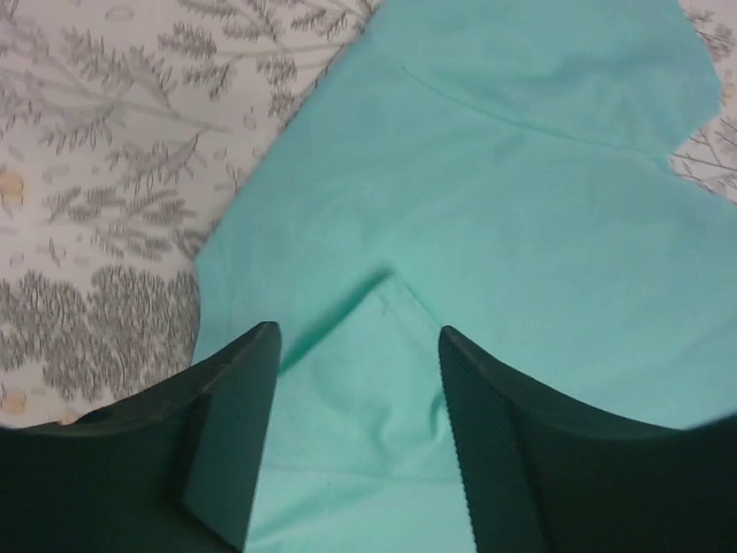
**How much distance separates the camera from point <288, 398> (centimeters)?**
Maybe 26.8 cm.

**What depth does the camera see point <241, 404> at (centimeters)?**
It's about 10.6 cm away.

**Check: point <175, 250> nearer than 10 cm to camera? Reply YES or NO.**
NO

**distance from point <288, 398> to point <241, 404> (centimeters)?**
About 16.8 cm, straight-line.

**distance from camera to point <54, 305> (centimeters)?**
It's 22.9 cm away.

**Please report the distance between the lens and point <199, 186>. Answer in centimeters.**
Close to 22.2 cm.

